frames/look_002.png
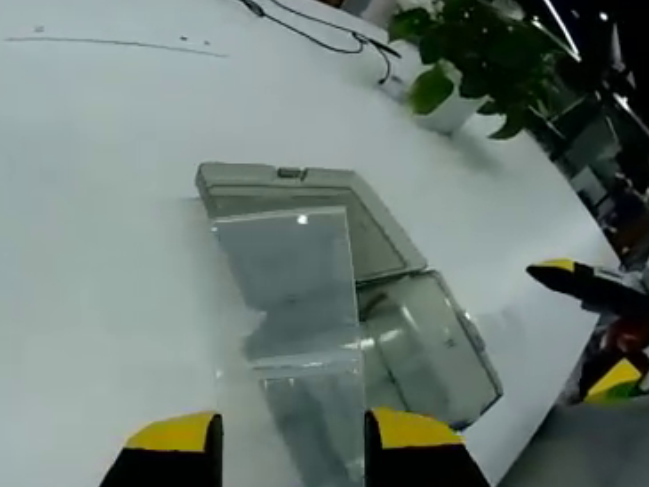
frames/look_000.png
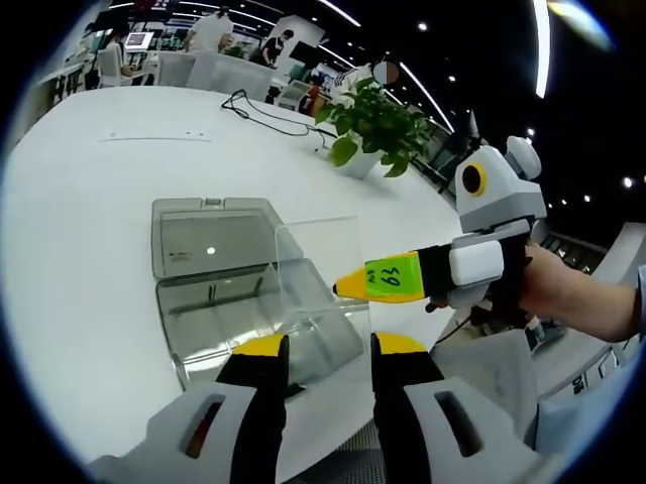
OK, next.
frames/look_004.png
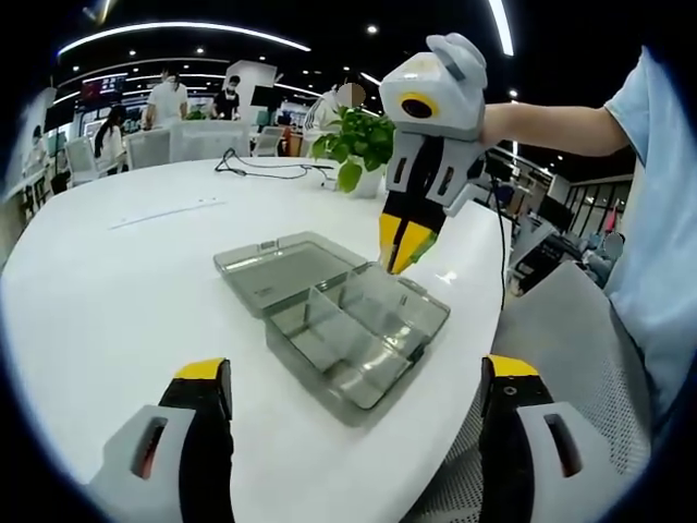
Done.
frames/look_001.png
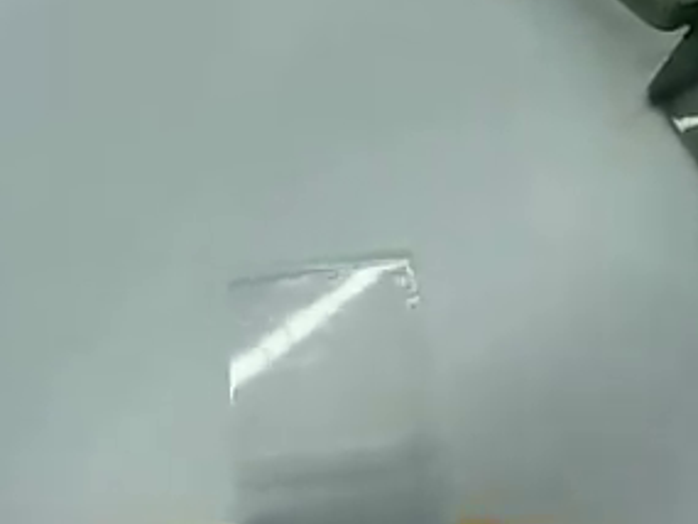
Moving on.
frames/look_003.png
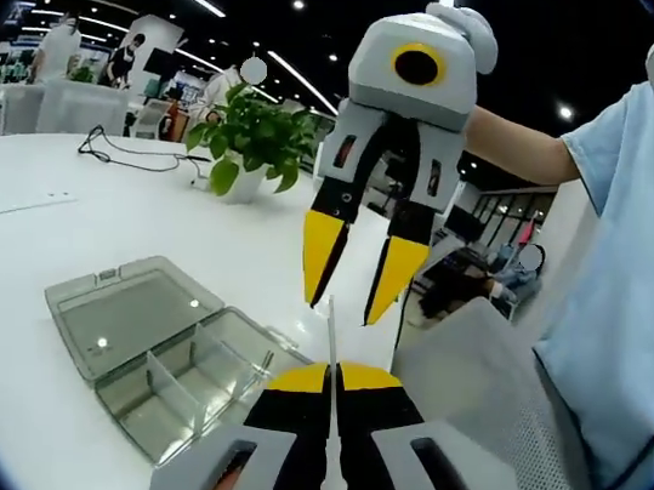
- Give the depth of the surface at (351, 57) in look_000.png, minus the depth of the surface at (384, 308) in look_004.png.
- 3.57 meters
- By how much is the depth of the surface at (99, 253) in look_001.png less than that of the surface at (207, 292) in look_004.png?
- 0.08 meters
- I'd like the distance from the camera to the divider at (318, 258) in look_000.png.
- 0.13 meters
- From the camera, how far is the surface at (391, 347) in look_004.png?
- 0.23 meters
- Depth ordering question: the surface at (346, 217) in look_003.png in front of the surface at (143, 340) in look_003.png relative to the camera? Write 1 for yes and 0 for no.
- 1
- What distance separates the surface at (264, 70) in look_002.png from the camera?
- 0.47 meters
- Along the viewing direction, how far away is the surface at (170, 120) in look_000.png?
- 0.37 meters
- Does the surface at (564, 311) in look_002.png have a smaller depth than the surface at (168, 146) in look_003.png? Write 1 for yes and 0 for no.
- 1
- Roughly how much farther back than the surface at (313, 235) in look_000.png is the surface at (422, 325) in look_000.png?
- 0.19 meters
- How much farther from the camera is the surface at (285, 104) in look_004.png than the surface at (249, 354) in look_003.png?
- 3.91 meters
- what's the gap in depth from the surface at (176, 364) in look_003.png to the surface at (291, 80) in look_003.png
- 4.52 meters
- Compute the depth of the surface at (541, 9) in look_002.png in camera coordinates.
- 3.85 meters
